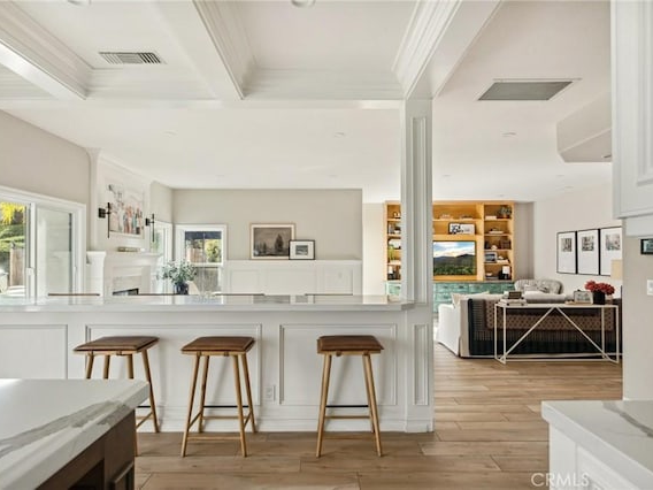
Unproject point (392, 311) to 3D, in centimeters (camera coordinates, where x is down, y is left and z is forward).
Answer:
(48, -48, 324)

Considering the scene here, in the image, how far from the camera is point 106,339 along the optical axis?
302 cm

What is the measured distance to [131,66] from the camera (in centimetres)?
314

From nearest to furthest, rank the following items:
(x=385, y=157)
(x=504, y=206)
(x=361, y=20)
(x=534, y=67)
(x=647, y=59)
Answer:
1. (x=647, y=59)
2. (x=361, y=20)
3. (x=534, y=67)
4. (x=385, y=157)
5. (x=504, y=206)

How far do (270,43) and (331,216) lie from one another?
571cm

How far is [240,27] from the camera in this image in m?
2.60

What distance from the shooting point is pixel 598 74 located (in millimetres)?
3155

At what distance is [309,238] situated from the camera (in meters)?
8.45

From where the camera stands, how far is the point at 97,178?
5387 millimetres

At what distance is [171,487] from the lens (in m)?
2.50

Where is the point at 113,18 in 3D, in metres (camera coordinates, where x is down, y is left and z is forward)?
(-1.29, 1.22, 2.53)

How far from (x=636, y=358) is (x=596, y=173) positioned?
4.01m

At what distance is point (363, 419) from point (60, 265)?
12.4ft

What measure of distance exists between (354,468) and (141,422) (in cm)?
148

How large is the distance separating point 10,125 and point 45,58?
5.39ft

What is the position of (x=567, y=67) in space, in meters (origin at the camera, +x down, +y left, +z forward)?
(-1.22, -1.65, 3.05)

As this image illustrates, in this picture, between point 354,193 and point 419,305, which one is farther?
point 354,193

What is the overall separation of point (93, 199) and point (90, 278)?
0.94m

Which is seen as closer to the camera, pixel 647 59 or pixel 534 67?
pixel 647 59

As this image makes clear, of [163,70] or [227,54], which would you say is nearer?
[227,54]

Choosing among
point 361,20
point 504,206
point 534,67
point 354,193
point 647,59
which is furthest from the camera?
point 504,206

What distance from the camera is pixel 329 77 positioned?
3.26 meters

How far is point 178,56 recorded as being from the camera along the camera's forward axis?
2970mm
